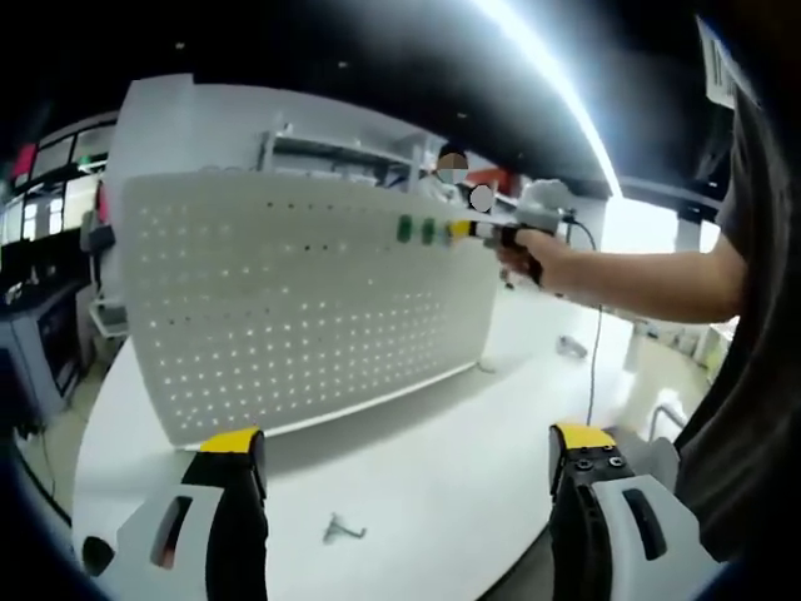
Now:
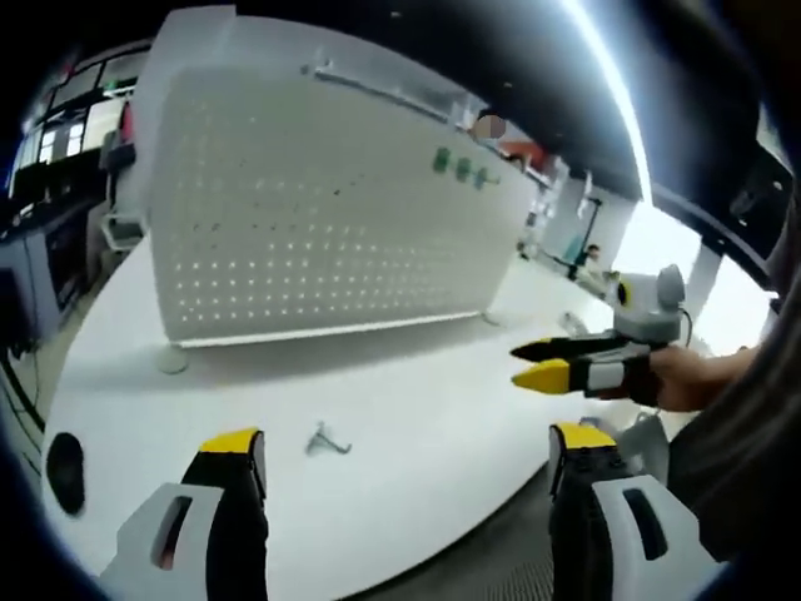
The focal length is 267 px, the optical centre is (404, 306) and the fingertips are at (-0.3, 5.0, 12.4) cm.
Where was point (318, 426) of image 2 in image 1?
[331, 516]
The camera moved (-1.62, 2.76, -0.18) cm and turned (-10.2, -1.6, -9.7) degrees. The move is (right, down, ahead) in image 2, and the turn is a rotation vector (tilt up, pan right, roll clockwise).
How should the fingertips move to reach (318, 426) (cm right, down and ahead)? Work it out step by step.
In image 1: (331, 516)
Lens distortion: too large to triangulate
Depth ~ 27.6 cm
Right of the camera ~ -10.0 cm
Down from the camera ~ 13.9 cm
Offset = (right, down, depth) - fingertips = (-10.0, 13.9, 27.6) - (-0.3, 5.0, 12.4) = (-9.7, 8.9, 15.2) cm
Would closing now pinch that exact spot? no
